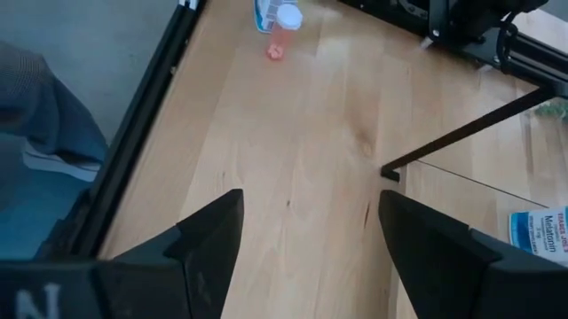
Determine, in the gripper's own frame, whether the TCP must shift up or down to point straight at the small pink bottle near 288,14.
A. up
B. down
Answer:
A. up
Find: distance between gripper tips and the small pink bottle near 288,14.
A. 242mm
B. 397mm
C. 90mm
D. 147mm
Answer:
A. 242mm
